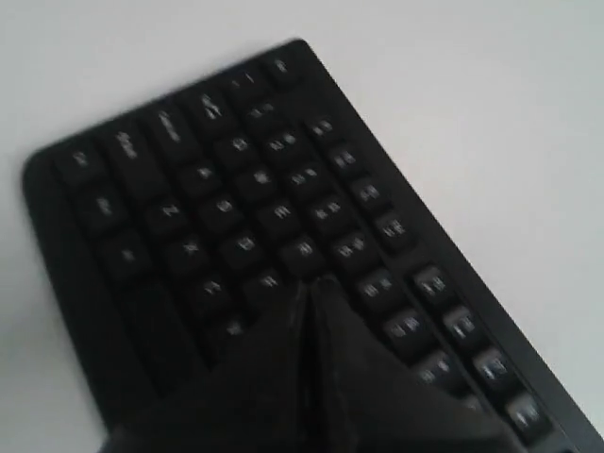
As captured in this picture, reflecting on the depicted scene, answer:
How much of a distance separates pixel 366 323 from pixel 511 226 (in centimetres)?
9.4

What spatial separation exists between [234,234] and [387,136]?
9.6cm

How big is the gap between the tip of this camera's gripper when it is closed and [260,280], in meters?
0.061

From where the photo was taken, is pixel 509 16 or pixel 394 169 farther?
pixel 509 16

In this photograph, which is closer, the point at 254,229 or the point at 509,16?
the point at 254,229

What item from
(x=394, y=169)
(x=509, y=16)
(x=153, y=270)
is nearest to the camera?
(x=153, y=270)

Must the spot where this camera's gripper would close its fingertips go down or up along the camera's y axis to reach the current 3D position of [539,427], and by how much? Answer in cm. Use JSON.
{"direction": "down", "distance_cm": 4.4}

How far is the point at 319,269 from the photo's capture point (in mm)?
182

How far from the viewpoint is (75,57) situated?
0.758 feet

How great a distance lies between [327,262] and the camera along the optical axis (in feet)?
0.604

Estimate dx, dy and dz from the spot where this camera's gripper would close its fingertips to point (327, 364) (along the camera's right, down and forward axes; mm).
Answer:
(3, -8, -44)

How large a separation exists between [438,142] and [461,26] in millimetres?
78

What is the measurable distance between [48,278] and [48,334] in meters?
0.022

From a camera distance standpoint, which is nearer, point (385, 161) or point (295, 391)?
point (295, 391)

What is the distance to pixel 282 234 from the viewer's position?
0.186 meters

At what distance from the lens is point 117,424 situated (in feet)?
0.536

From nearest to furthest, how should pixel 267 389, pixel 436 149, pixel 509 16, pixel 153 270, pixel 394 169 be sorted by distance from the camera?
1. pixel 267 389
2. pixel 153 270
3. pixel 394 169
4. pixel 436 149
5. pixel 509 16

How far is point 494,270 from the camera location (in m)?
0.211

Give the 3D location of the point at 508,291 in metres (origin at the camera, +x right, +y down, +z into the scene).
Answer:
(0.092, 0.037, 0.208)

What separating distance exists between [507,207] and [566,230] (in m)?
0.030

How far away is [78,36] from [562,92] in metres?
0.255

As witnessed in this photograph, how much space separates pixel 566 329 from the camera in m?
0.205

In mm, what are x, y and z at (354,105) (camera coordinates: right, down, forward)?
(27, -53, 237)

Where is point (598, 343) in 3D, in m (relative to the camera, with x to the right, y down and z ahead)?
(0.130, 0.059, 0.205)

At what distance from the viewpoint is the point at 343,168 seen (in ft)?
0.647

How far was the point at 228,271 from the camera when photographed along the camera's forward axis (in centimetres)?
18.0

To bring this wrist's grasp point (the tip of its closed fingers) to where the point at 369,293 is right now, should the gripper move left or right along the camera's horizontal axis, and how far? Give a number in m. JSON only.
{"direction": "right", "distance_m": 0.025}
